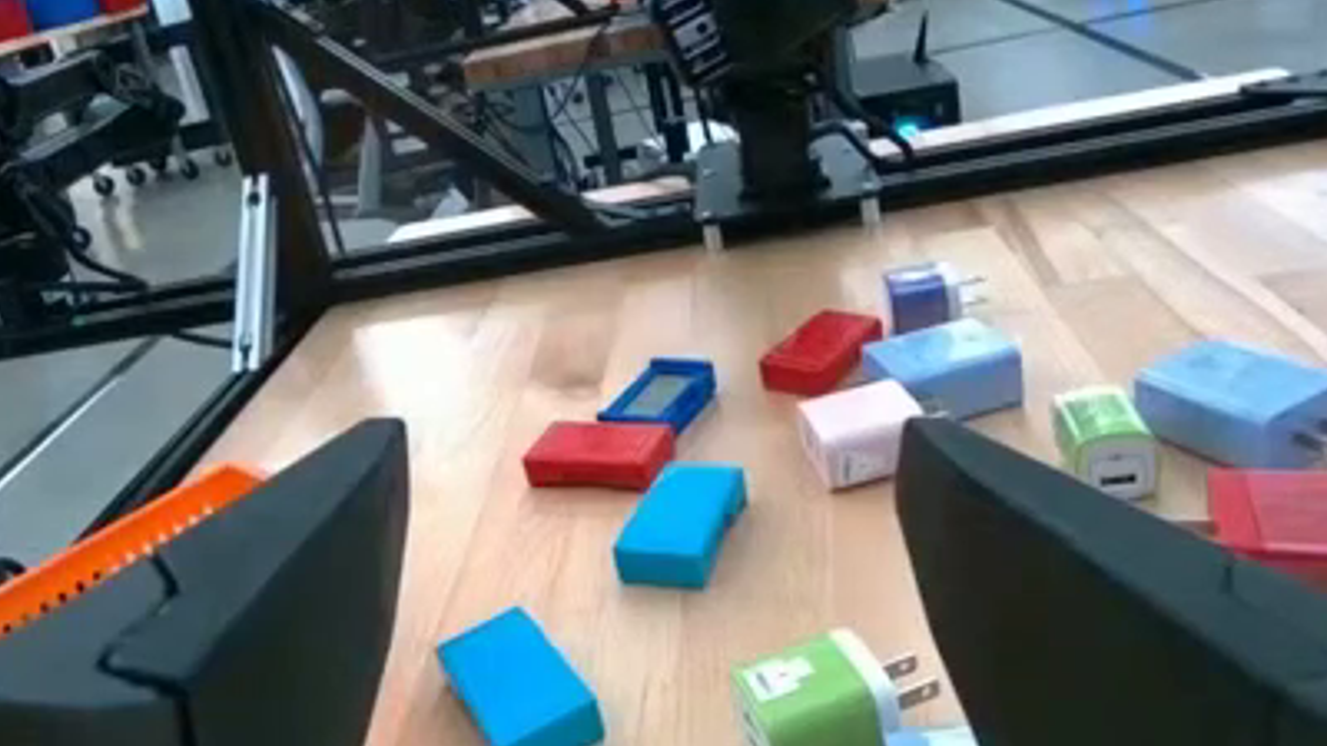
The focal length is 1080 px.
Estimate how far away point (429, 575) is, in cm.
45.1
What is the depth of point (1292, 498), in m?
0.334
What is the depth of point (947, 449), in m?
0.097
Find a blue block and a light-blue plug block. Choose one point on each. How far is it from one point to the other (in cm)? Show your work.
Blue block: at (522, 691), depth ~ 34.7 cm
Light-blue plug block: at (685, 515), depth ~ 41.9 cm
Difference across the image ~ 7.3 cm
Depth difference = 41.9 - 34.7 = 7.2 cm
Straight-line distance = sqrt(difference across the image**2 + depth difference**2) = sqrt(7.3**2 + 7.2**2) = 10.3 cm
